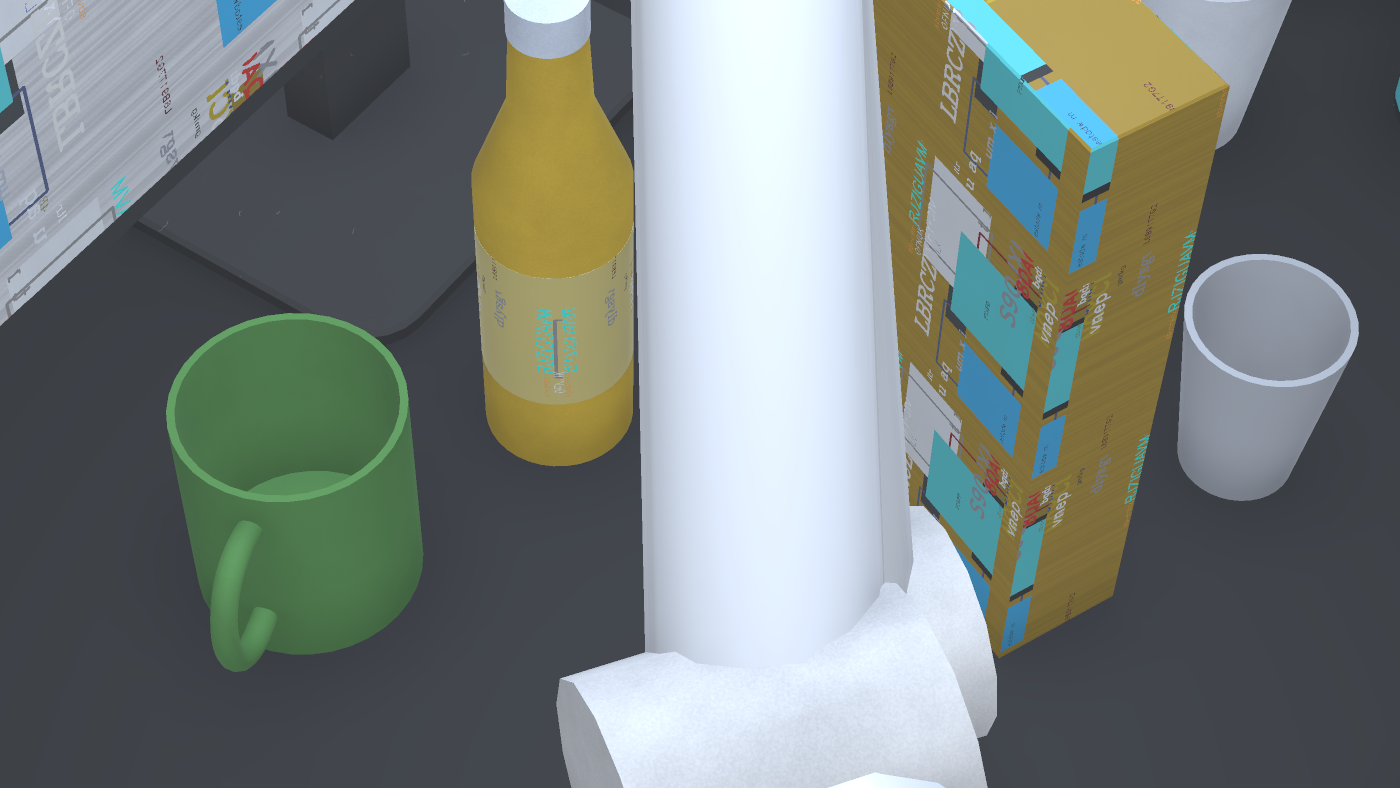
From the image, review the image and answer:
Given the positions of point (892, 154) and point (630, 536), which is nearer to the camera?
point (892, 154)

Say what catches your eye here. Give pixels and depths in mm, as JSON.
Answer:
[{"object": "mug", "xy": [292, 439], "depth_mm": 1135}, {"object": "box", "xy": [1037, 275], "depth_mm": 950}]

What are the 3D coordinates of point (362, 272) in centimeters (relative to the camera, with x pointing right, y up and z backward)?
(-14.1, 5.1, -121.0)

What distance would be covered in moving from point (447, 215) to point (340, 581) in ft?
0.71

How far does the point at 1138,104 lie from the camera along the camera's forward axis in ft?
2.95

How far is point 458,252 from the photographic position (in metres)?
1.22

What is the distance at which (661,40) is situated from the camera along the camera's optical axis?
2.526ft

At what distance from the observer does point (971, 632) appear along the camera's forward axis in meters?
0.95

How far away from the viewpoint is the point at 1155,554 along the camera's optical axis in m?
1.14

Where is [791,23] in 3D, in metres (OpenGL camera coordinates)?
(0.024, 0.097, -0.761)

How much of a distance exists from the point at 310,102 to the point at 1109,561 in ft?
1.32

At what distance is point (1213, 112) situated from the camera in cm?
91.2

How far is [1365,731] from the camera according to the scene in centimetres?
109.1

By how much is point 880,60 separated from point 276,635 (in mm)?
321

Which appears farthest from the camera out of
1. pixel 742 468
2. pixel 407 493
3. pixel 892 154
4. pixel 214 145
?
pixel 214 145

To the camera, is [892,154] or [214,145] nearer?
[892,154]

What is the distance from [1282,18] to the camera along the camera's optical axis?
1.22m

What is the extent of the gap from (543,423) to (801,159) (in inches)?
15.79
